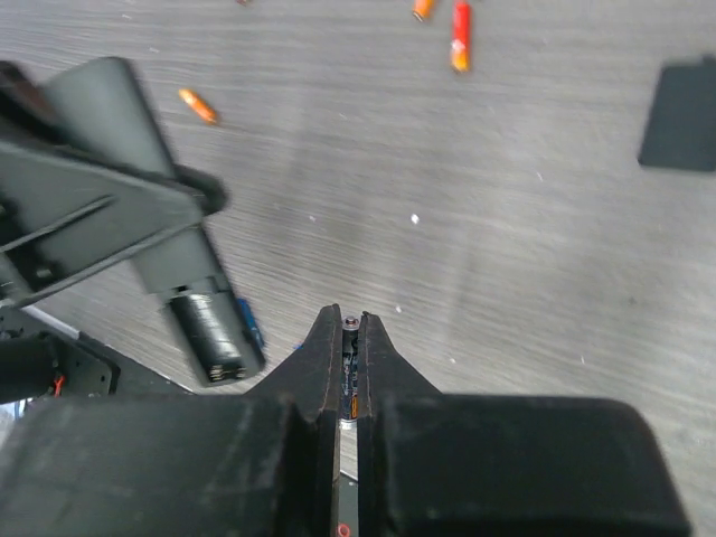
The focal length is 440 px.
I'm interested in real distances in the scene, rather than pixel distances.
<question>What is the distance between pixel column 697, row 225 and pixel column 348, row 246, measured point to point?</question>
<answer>207 millimetres</answer>
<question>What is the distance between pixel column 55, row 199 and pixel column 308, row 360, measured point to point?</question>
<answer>144 millimetres</answer>
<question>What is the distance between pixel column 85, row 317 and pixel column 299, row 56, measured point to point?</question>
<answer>332 millimetres</answer>
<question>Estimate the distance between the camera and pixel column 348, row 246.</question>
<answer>317 millimetres</answer>
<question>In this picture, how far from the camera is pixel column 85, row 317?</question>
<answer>442 millimetres</answer>
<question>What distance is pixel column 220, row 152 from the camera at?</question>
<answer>368 millimetres</answer>
